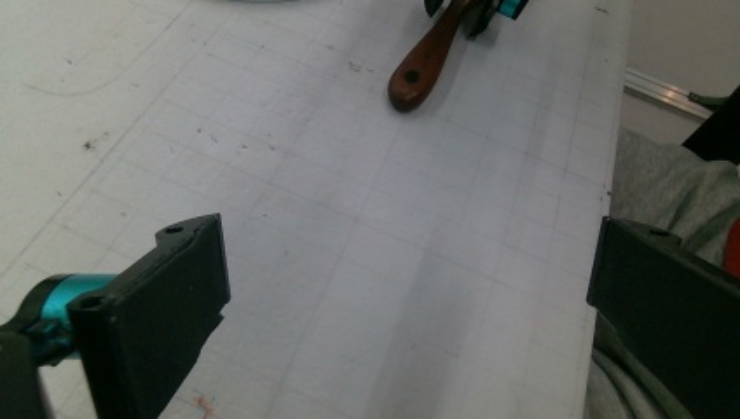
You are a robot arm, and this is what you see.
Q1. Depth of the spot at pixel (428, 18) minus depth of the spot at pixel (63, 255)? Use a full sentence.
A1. Taking the spot at pixel (63, 255) as the reference, the spot at pixel (428, 18) is farther away by 9.1 cm.

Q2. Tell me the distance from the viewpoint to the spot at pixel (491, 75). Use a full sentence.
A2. The spot at pixel (491, 75) is at a depth of 23.8 cm.

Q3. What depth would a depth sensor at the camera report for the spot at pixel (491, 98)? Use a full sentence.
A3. Relative to the camera, the spot at pixel (491, 98) sits at a depth of 22.9 cm.

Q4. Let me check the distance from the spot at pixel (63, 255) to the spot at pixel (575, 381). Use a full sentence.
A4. The real-world distance between the spot at pixel (63, 255) and the spot at pixel (575, 381) is approximately 23.0 cm.

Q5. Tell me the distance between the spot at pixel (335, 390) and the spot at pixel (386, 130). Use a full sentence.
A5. distance from the spot at pixel (335, 390) to the spot at pixel (386, 130) is roughly 13.3 cm

